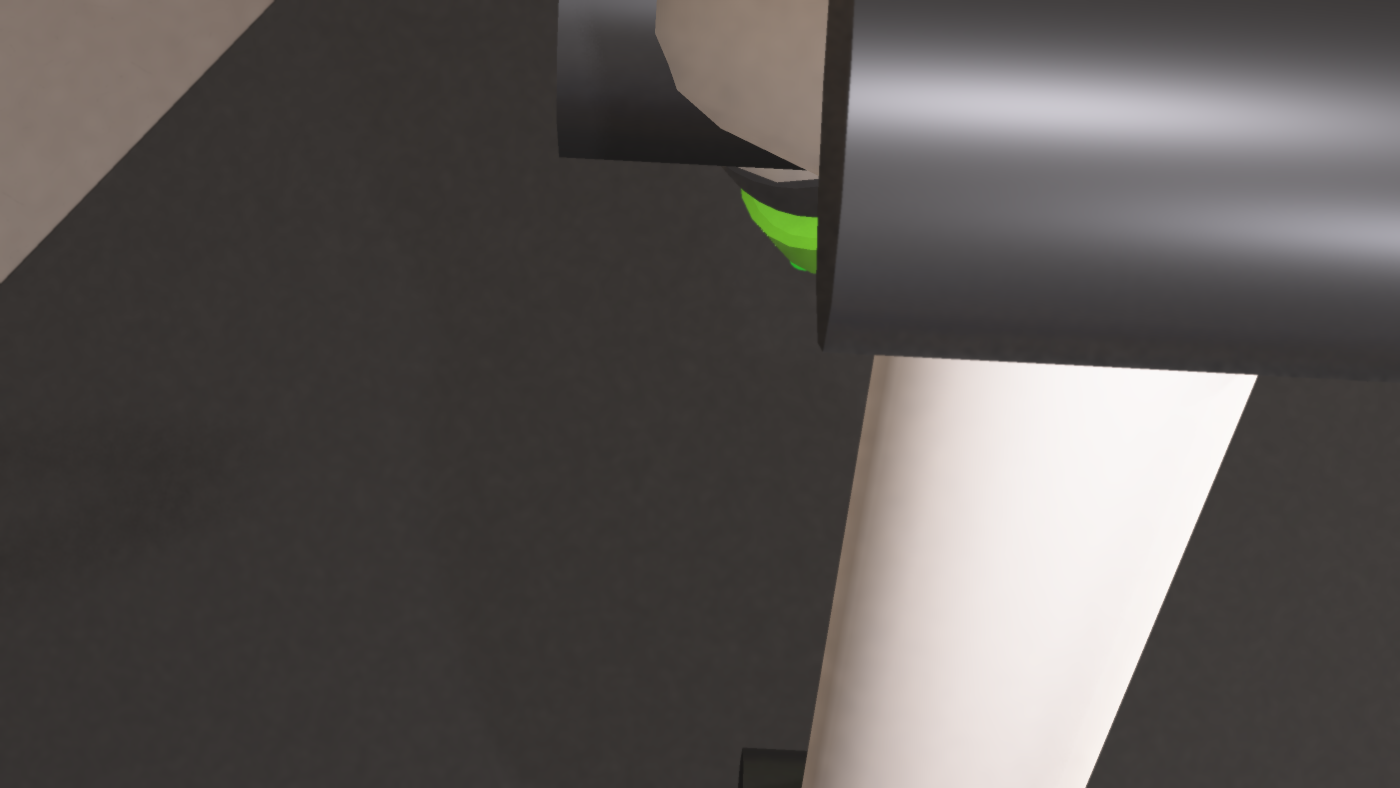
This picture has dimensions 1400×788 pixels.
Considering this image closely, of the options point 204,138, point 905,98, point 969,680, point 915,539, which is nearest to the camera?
point 905,98

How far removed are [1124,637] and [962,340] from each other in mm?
152

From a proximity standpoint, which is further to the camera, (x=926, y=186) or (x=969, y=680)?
(x=969, y=680)

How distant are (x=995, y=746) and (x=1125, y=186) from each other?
8.72 inches

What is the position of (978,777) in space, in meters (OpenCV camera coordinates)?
(0.063, 0.087, 0.602)

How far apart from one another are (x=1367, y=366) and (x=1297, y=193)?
0.140 ft

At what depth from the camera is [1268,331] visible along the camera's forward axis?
1.346 ft

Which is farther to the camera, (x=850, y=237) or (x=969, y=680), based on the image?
(x=969, y=680)

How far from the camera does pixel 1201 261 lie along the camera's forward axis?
0.40 meters

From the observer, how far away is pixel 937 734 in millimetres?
586

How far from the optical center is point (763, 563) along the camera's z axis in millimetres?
1065

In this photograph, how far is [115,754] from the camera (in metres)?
1.01

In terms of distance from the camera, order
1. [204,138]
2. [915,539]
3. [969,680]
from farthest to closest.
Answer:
[204,138]
[969,680]
[915,539]

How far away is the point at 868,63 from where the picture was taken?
1.272 feet

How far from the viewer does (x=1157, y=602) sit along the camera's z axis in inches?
21.81

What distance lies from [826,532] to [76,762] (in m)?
0.31

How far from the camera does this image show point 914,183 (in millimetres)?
393

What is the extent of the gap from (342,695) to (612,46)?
436 mm

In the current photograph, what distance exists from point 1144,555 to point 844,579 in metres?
0.09

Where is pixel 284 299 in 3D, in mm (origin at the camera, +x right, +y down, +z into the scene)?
(-178, -40, 1129)

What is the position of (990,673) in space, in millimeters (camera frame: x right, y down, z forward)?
(61, 59, 553)

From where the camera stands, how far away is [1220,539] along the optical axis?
1.08 m

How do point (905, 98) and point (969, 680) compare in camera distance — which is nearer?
point (905, 98)
